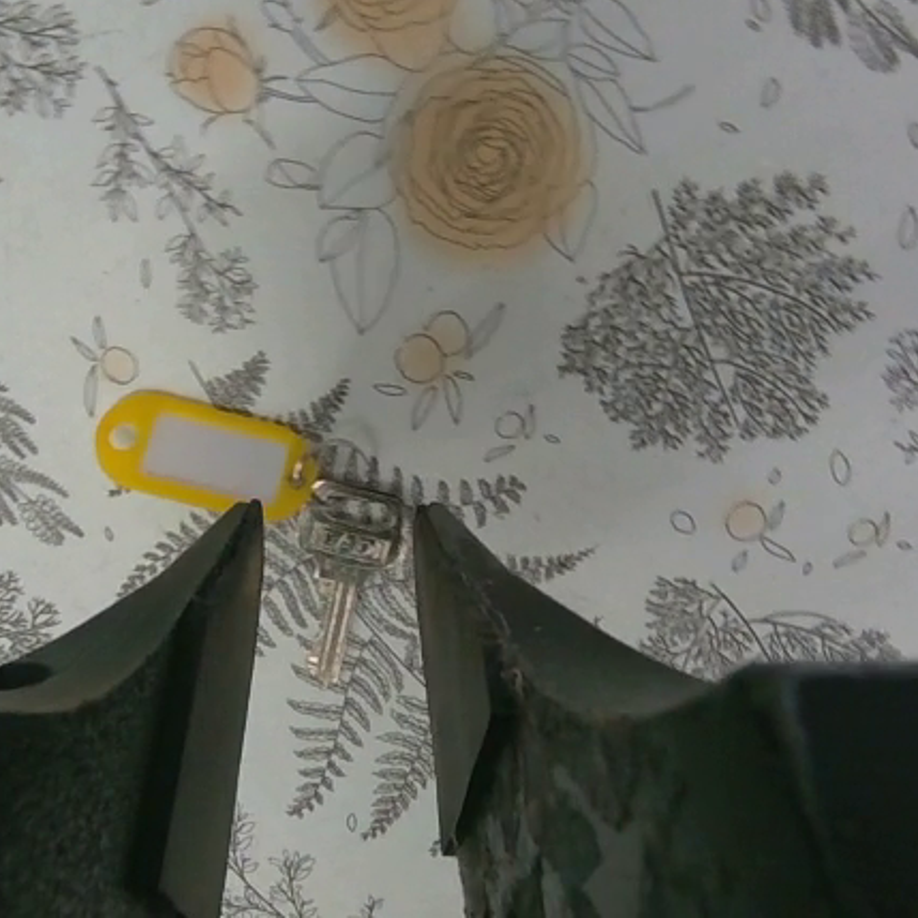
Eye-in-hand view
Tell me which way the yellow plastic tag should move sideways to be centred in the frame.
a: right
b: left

a

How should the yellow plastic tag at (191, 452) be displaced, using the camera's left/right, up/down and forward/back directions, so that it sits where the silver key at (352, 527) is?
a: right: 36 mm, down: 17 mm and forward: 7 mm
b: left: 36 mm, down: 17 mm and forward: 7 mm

a

